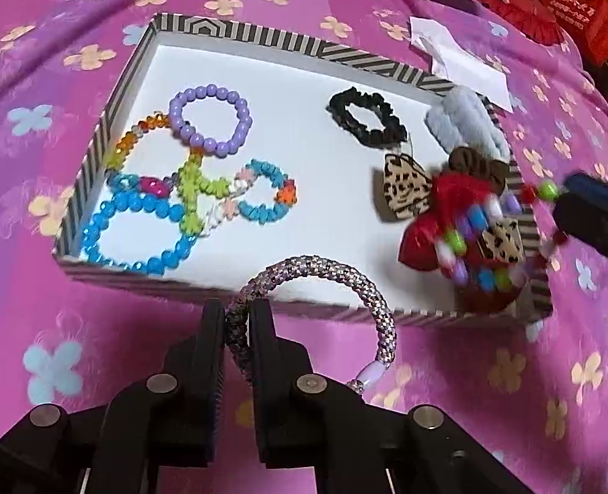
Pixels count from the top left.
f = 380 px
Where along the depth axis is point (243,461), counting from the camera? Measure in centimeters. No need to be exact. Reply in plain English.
Point (243,461) lies at roughly 18 centimeters from the camera.

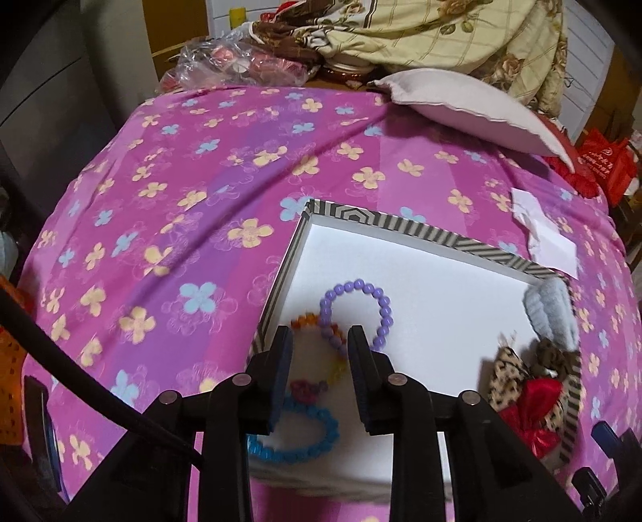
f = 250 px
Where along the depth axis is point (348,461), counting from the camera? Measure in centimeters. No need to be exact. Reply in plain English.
Point (348,461) lies at roughly 15 centimeters from the camera.

